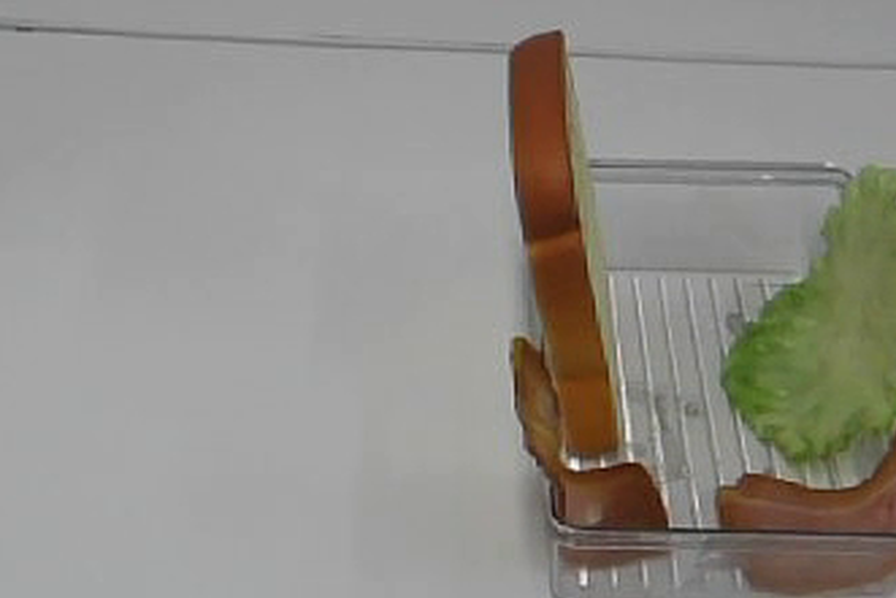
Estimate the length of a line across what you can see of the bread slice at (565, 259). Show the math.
Real span: about 14.3 cm
Edges: (527, 39), (600, 454)
Span in pixels = sqrt((600 - 527)^2 + (454 - 39)^2) = 421 px
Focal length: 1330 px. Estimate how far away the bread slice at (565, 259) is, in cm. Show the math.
Depth = focal length * real span / span in pixels = 1330 * 14.3 / 421 = 45.2 cm
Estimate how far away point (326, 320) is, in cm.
54.9
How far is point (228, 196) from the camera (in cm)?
59.5
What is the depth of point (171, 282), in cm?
55.9
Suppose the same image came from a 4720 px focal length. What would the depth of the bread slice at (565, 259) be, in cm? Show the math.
Depth = focal length * real span / span in pixels = 4720 * 14.3 / 421 = 160.3 cm
